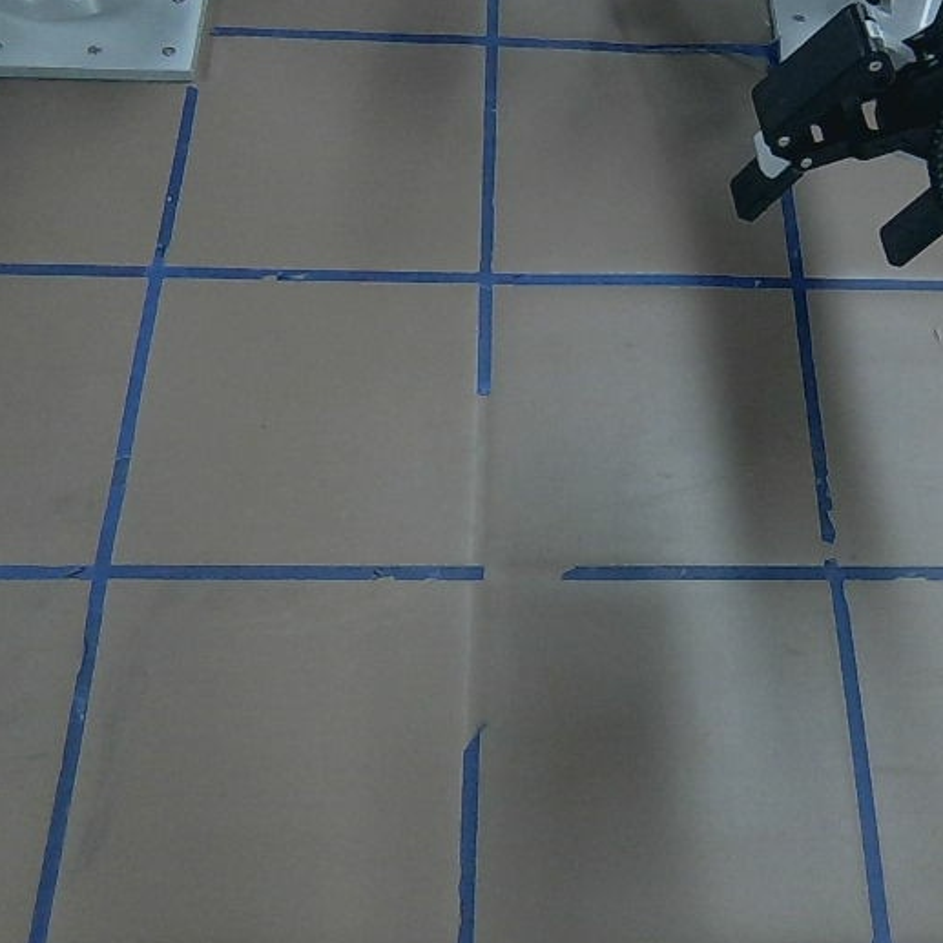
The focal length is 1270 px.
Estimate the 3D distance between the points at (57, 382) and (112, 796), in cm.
30.1
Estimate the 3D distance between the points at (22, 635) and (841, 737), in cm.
52.8
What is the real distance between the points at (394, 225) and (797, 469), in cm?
36.3
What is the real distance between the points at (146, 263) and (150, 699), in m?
0.338
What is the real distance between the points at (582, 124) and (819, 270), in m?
0.232
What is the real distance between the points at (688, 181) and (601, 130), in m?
0.086
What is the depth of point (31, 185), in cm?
99.0
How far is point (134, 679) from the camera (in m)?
0.804
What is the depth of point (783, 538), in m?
0.872
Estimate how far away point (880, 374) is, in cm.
94.2
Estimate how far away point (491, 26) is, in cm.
109.8
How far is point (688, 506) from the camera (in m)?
0.880
